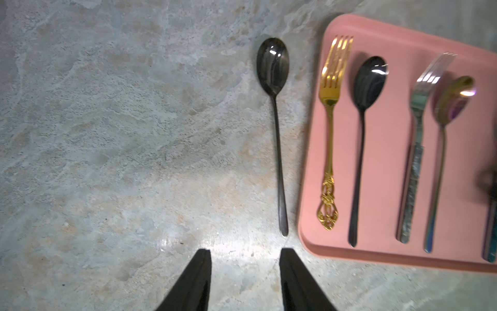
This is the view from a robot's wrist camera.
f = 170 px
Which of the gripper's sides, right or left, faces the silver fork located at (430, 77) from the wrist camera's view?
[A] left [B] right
B

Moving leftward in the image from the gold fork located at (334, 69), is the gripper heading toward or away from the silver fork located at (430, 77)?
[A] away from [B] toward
A

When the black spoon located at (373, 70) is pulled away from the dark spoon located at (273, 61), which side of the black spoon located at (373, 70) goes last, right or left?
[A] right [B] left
B

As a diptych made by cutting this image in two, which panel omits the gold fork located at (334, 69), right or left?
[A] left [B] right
A

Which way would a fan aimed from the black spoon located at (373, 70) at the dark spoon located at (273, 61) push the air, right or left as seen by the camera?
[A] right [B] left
B

